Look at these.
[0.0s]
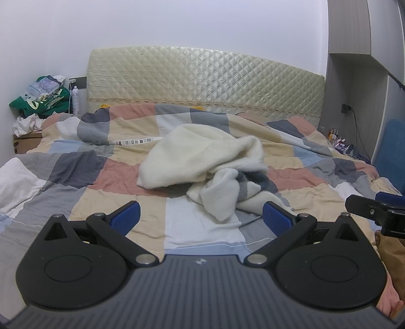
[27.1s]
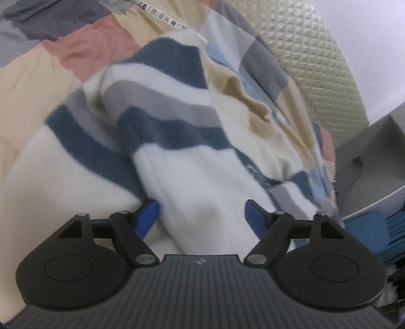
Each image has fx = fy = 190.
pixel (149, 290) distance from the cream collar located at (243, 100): 0.409 metres.
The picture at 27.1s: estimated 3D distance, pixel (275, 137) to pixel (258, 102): 0.092 metres.
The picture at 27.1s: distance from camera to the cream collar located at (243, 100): 0.401 metres.
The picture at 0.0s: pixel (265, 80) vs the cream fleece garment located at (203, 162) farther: Pixel (265, 80).
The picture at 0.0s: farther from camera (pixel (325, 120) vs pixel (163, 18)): Pixel (325, 120).
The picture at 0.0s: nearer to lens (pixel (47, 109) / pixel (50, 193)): Pixel (50, 193).
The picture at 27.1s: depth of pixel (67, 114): 0.147 metres.
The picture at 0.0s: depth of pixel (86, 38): 0.993 metres.
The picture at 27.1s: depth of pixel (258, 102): 0.402 metres.
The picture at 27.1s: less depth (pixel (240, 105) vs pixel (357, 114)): Pixel (240, 105).
